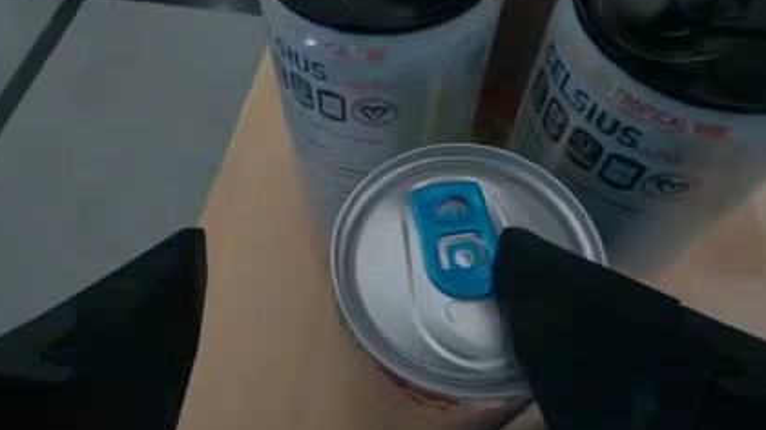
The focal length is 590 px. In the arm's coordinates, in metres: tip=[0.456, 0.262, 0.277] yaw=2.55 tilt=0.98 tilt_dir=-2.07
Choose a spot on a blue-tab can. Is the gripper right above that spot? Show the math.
Blue-tab can: pixel (467, 255)
Where the gripper would land: (369, 273)
Error right in the picture: about 0.019 m
Error up in the picture: about 0.003 m
Picture right, in the arm's axes = (cos(yaw), sin(yaw)) = (cos(2.55), sin(2.55)) = (-0.830, 0.558)
Picture up, in the arm's axes = (-sin(yaw), cos(yaw)) = (-0.558, -0.830)
Move = error right * picture right + error up * picture up = 0.019 * (-0.830, 0.558) + 0.003 * (-0.558, -0.830) = (-0.017, 0.008) m
Goal = tip + move = (0.456, 0.262) + (-0.017, 0.008) = (0.439, 0.270) m
Length of the move = sqrt((-0.017)^2 + 0.008^2) = 0.019 m
Lined up (within 0.02 m)? 0.019 < 0.02, so yes
